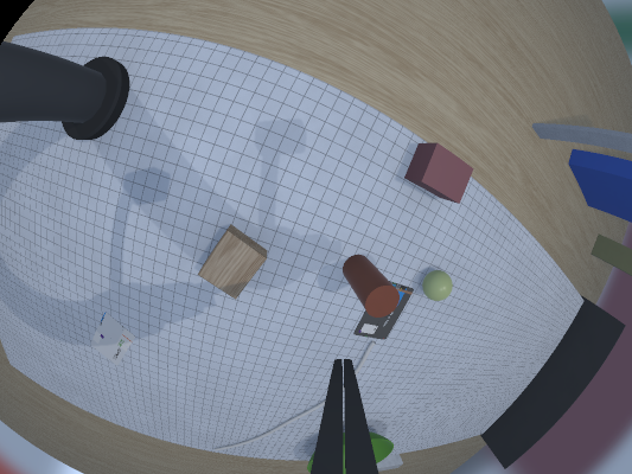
> To get the tool pointing straight at the block near 439,172, which way do I go and by how much, in metres? Digits only. Use signs: + is right and up.
[0.098, 0.088]
> The card near 384,324, relative to the gripper: left side or right side?
right
> On which side, left or right, of the fingers is the ball near 436,286?
right
> Would you say the end effector should go up or down, in its camera view, to point directly at the card near 112,339?
down
> After going 0.19m forward, am I still short of the block near 232,262?
nope
> Do you know how far the fingertips are from the cylinder near 370,286, in metres? Digits only.
0.104
> I want to know the distance between the gripper fingertips and the surface at 107,290. Answer in metres. Digits only.
0.299
